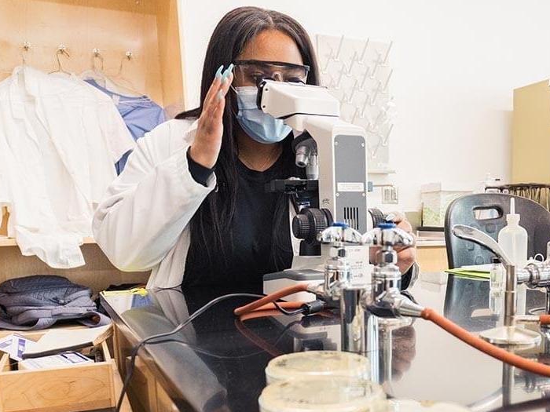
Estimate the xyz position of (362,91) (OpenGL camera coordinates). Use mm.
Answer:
(467, 612, -2468)

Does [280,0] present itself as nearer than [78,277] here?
No

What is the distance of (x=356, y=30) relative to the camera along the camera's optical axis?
2515 millimetres

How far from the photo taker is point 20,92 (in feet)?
5.46

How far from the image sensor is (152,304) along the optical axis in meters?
0.77

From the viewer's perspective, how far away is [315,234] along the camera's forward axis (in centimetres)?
69

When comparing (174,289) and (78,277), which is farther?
(78,277)

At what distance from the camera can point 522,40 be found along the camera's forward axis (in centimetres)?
298

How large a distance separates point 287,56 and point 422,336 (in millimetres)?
675

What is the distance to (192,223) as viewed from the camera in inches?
42.0

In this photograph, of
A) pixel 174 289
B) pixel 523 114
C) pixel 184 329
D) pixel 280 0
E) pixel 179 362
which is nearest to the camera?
pixel 179 362

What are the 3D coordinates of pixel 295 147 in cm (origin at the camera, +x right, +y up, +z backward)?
(4, 11, -87)

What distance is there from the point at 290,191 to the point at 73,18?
1.50m

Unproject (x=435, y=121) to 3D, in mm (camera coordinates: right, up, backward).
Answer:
(938, 496, -2717)

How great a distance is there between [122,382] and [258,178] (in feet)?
1.85

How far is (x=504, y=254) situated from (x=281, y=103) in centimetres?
42

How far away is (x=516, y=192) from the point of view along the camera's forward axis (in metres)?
2.72

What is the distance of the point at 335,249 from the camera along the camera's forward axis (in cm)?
47

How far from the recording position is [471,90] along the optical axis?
9.20 ft

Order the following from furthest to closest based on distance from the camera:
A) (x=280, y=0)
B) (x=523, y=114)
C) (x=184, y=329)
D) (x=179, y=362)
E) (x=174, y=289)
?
(x=523, y=114), (x=280, y=0), (x=174, y=289), (x=184, y=329), (x=179, y=362)

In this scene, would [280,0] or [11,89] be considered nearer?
[11,89]

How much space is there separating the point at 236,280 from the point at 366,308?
2.01 ft

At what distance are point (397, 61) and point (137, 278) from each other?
1856mm
